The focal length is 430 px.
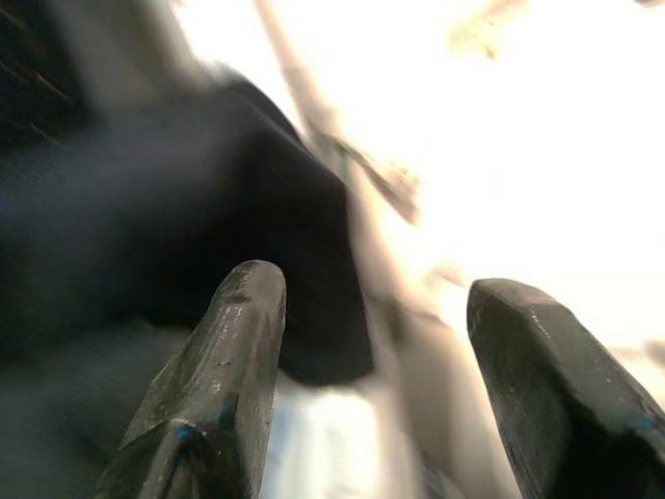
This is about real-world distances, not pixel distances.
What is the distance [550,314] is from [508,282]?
0.89 inches

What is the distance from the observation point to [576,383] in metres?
0.06

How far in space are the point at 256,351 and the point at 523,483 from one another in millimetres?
53

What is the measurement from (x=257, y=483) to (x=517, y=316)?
5.3cm

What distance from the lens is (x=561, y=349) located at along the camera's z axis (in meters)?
0.07

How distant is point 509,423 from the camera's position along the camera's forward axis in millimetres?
77

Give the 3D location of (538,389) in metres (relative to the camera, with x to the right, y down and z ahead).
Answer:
(0.032, 0.022, 0.065)

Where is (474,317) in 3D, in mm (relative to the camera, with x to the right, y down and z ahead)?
(33, 16, 99)

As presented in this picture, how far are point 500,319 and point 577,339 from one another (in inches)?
0.68

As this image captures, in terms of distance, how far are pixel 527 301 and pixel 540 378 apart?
0.051 ft

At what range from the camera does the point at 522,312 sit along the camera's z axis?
0.242ft

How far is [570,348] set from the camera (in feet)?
0.21

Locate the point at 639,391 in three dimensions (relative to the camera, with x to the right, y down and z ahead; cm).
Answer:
(4.4, 2.1, 6.0)

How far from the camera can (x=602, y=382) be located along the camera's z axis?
2.35 inches

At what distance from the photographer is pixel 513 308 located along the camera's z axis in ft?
0.25

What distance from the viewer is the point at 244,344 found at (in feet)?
0.22

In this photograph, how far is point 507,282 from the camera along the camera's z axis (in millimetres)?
93
